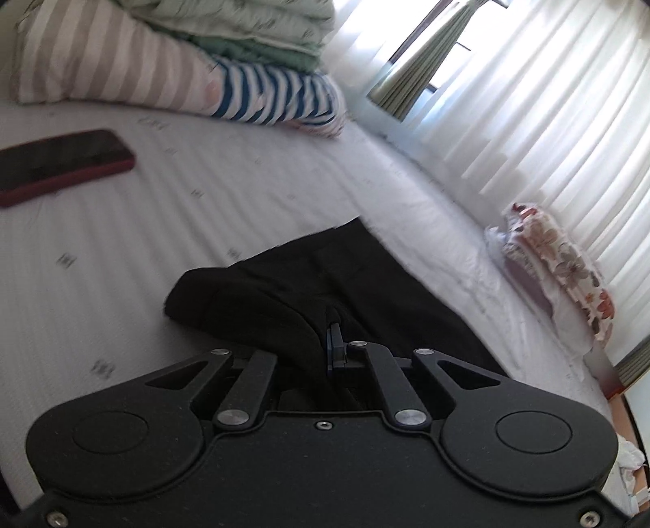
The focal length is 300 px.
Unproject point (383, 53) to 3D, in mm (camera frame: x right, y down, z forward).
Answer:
(297, -1038, 1289)

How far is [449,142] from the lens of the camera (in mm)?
1485

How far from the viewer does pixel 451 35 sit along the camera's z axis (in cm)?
120.4

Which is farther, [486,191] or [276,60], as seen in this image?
[486,191]

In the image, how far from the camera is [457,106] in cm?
140.5

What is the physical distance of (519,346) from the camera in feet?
1.96

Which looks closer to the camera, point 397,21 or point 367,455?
point 367,455

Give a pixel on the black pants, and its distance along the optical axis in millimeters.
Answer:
(325,284), 298 millimeters

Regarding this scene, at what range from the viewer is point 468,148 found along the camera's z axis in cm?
144.0

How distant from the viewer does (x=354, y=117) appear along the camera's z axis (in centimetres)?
160.9

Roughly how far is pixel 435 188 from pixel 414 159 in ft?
1.00

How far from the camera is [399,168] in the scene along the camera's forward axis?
119.2 cm

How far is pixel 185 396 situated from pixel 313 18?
67.8cm

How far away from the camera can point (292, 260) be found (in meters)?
0.30

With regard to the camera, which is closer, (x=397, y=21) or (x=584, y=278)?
(x=584, y=278)

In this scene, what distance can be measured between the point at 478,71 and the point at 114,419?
1.84 meters

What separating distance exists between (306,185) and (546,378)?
29.60 inches

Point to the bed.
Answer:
(203,195)

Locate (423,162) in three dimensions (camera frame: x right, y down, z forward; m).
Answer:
(0.549, -0.524, 1.593)
